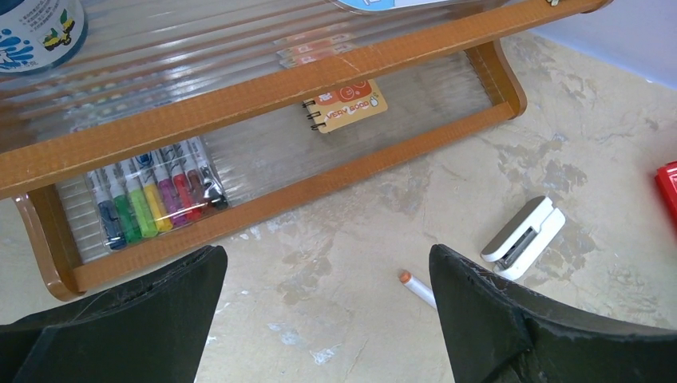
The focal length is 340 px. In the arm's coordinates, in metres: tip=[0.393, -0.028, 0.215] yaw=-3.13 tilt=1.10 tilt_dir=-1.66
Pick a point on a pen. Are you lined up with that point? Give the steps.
Pen: at (116, 243)
Spot straight below the gripper: (293, 270)
Error right in the picture ≈ -0.149 m
Error up in the picture ≈ 0.018 m
Picture right, in the arm's axes = (cos(yaw), sin(yaw)) = (cos(-3.13), sin(-3.13)) = (-1.000, -0.012)
Picture up, in the arm's axes = (-sin(yaw), cos(yaw)) = (0.012, -1.000)
Move = error right · picture right + error up · picture up = -0.149 · (-1.000, -0.012) + 0.018 · (0.012, -1.000) = (0.149, -0.016) m
New position = tip + move = (0.393, -0.028) + (0.149, -0.016) = (0.542, -0.044) m
Distance to move = √(0.149² + (-0.016)²) = 0.150 m
Lined up (within 0.02 m)? 0.150 ≥ 0.02, so no
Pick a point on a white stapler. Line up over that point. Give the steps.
White stapler: at (523, 238)
Spot straight below the gripper: (293, 270)
Error right in the picture ≈ 0.244 m
Error up in the picture ≈ 0.035 m
Picture right, in the arm's axes = (cos(yaw), sin(yaw)) = (cos(-3.13), sin(-3.13)) = (-1.000, -0.012)
Picture up, in the arm's axes = (-sin(yaw), cos(yaw)) = (0.012, -1.000)
Move = error right · picture right + error up · picture up = 0.244 · (-1.000, -0.012) + 0.035 · (0.012, -1.000) = (-0.244, -0.038) m
New position = tip + move = (0.393, -0.028) + (-0.244, -0.038) = (0.149, -0.066) m
Distance to move = √((-0.244)² + (-0.038)²) = 0.247 m
Already lined up (within 0.02 m)? 0.247 ≥ 0.02, so no
